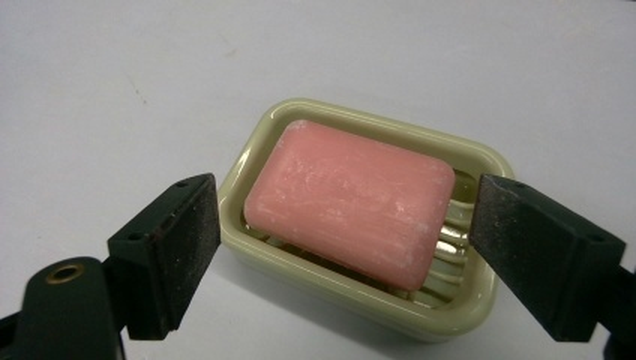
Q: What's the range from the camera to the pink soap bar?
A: 128 mm
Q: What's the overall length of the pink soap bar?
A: 74 mm
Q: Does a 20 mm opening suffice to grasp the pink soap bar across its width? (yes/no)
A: no
